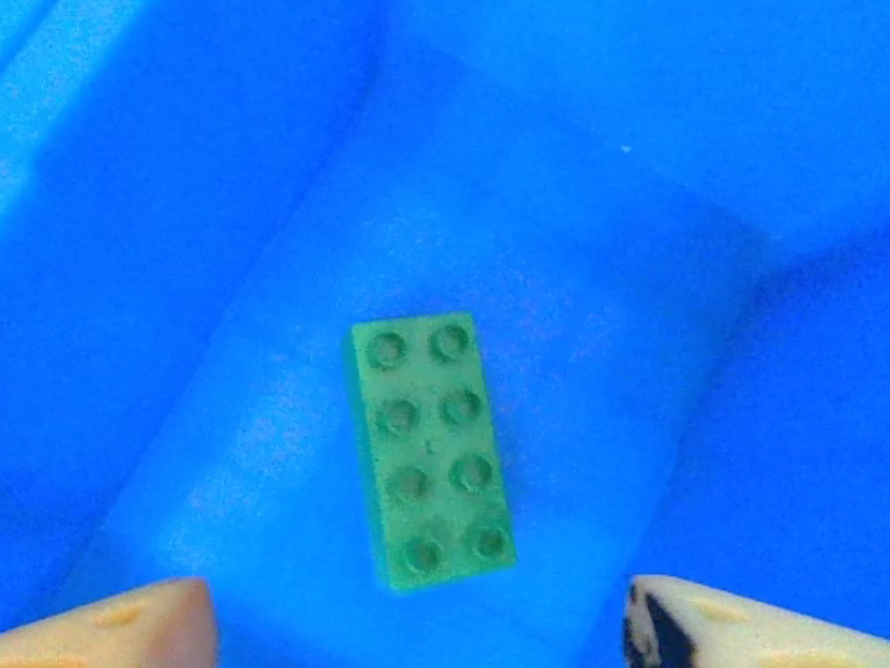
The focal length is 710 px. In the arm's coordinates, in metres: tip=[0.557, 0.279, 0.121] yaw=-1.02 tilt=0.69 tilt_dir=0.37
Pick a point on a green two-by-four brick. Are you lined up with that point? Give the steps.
Green two-by-four brick: at (429, 451)
Going straight down, the gripper lands at: (365, 564)
Gap right in the image ≈ 0.014 m
Gap up in the image ≈ 0.027 m
Image right, in the arm's axes = (cos(yaw), sin(yaw)) = (cos(-1.02), sin(-1.02)) = (0.523, -0.852)
Image up, in the arm's axes = (-sin(yaw), cos(yaw)) = (0.852, 0.523)
Move = gap right × image right + gap up × image up = 0.014 × (0.523, -0.852) + 0.027 × (0.852, 0.523) = (0.030, 0.002) m
Target = tip + move = (0.557, 0.279) + (0.030, 0.002) = (0.587, 0.281) m
Length of the move = √(0.030² + 0.002²) = 0.030 m
Lined up (within 0.02 m)? 0.030 ≥ 0.02, so no
